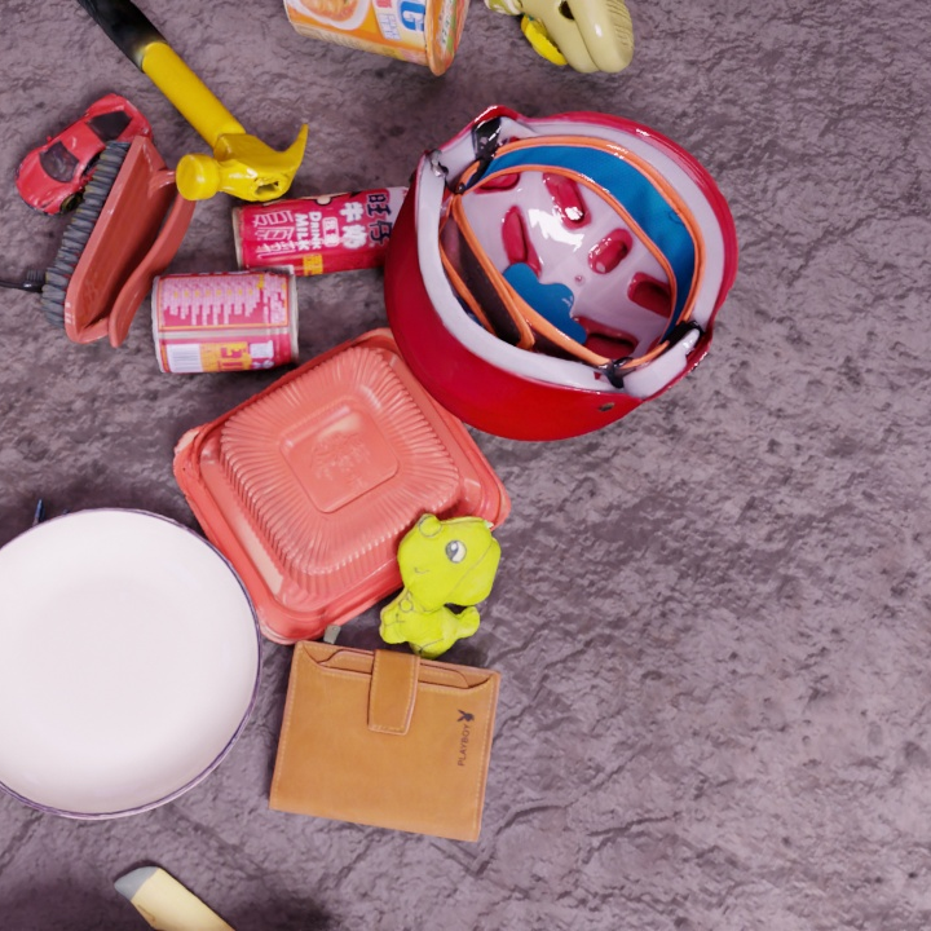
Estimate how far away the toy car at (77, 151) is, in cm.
85.5
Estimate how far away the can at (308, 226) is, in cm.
82.2
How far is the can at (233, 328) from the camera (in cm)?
79.7
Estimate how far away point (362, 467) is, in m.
0.72
